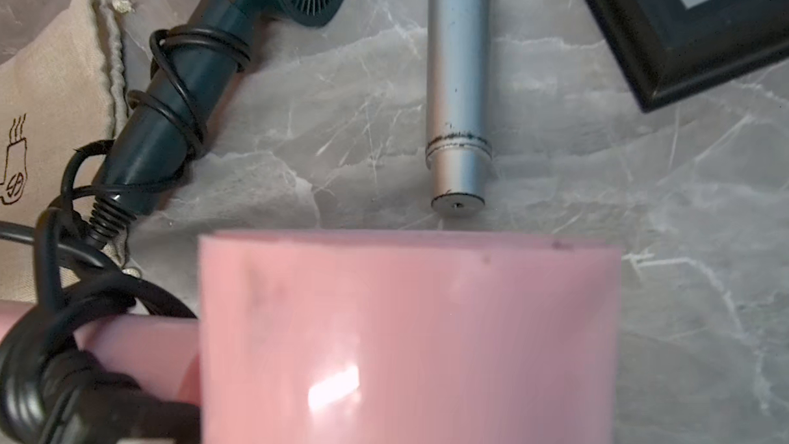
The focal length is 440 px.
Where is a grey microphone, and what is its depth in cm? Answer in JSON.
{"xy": [459, 149], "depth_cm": 19.5}
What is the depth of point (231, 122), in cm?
27.5
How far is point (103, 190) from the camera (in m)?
0.234
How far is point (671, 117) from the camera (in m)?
0.201
